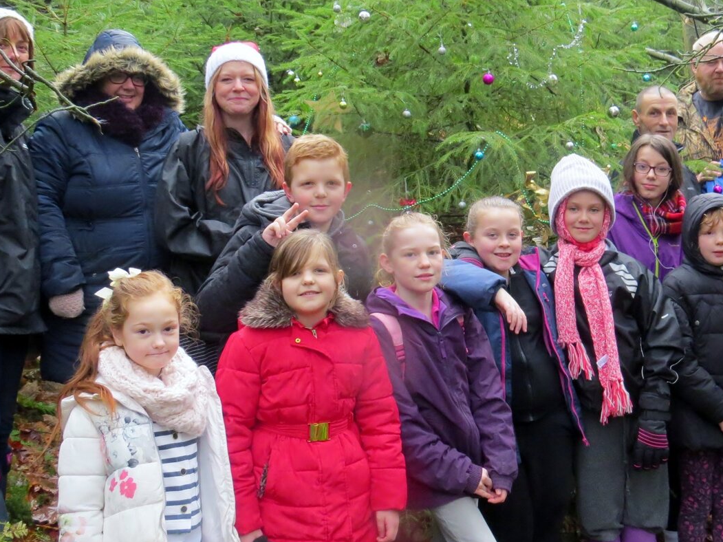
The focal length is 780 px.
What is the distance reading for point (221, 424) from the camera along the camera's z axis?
3.28 meters

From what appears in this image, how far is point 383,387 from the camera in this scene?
353cm

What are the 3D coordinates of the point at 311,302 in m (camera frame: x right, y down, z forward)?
(-0.21, 0.14, 3.42)

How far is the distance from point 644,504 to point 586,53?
328cm

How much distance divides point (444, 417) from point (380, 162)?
2.54 meters

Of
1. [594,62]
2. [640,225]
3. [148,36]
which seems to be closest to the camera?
[640,225]

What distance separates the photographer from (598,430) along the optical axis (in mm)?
4046

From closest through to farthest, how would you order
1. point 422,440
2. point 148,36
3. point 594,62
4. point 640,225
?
1. point 422,440
2. point 640,225
3. point 594,62
4. point 148,36

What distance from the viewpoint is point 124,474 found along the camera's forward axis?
9.83 feet

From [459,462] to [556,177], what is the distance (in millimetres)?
1729

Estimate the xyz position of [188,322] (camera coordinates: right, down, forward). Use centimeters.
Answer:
(-77, 23, 353)

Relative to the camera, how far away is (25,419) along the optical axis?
633cm

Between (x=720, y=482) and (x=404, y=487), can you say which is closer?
(x=404, y=487)

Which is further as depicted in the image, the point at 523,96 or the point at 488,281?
the point at 523,96

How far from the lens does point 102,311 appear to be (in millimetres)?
3278

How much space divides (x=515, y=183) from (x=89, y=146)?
2.73 m

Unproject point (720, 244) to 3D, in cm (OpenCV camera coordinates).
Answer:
(197, -15, 416)

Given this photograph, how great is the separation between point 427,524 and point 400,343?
4.96 ft

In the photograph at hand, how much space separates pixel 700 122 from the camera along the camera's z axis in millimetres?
5828

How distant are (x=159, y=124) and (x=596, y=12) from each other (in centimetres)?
349

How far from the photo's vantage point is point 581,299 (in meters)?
4.09

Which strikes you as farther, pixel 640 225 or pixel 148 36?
pixel 148 36

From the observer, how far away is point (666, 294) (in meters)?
4.17
